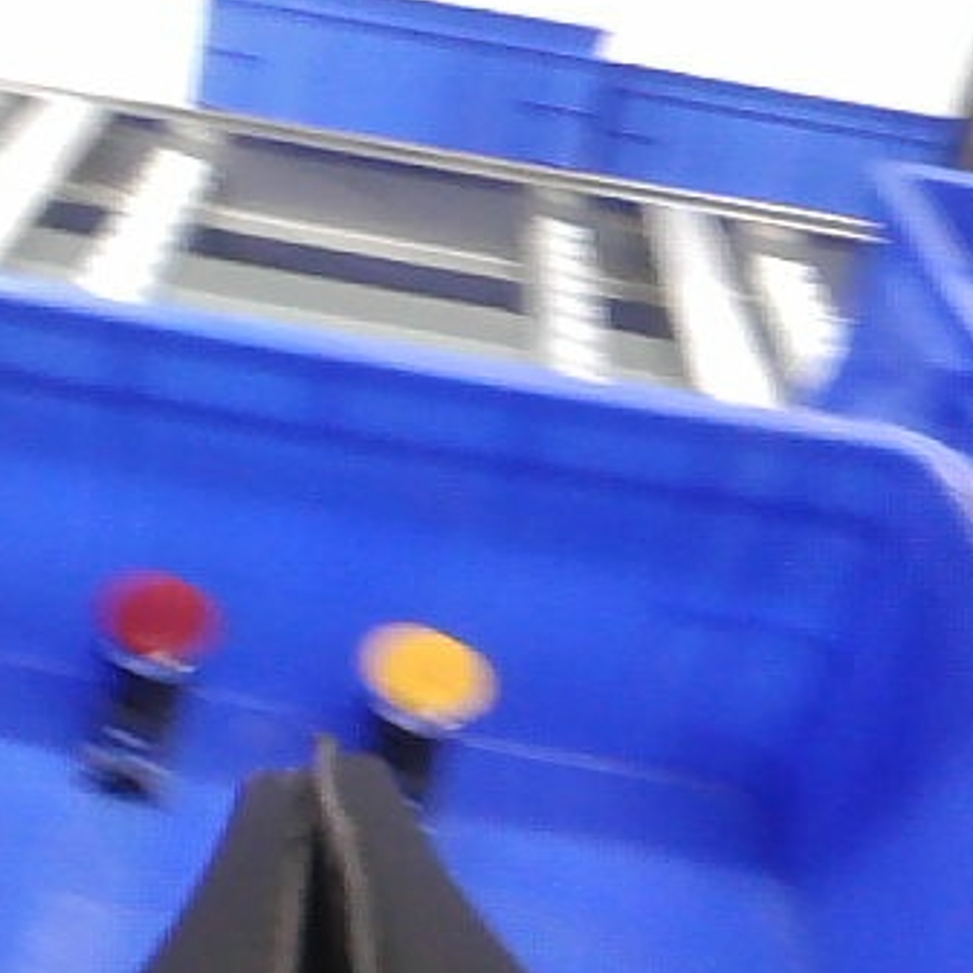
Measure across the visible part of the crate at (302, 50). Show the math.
Real size ≈ 33.4 cm
Opposite edges: (207, 35), (598, 101)
Size in the image = √((598 − 207)² + (101 − 35)²) = 397 px
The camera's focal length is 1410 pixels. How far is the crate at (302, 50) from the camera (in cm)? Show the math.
Distance from the camera = focal length × real size ÷ size in the image = 1410 × 33.4 ÷ 397 = 118.6 cm
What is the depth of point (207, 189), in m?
1.020
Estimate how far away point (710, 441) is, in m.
0.447
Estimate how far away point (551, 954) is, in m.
0.448
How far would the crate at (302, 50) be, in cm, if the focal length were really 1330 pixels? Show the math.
Distance from the camera = focal length × real size ÷ size in the image = 1330 × 33.4 ÷ 397 = 111.9 cm
